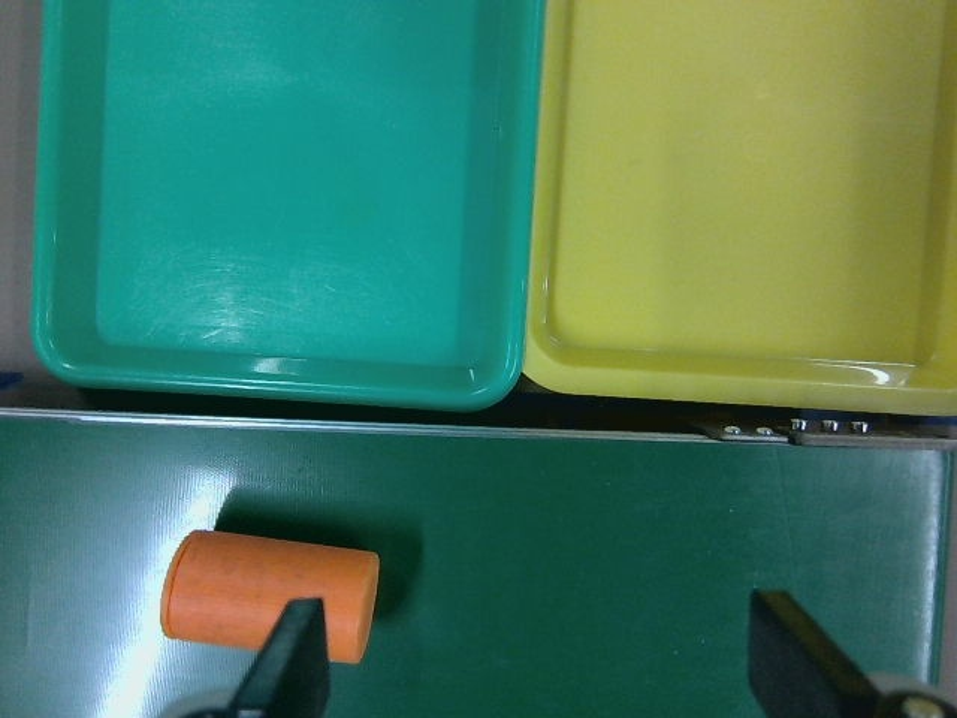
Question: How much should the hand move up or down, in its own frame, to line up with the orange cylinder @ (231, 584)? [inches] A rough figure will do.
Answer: down 2

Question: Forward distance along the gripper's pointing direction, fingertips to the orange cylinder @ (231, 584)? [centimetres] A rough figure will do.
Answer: 12

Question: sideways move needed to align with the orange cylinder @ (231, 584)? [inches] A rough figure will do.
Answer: left 5

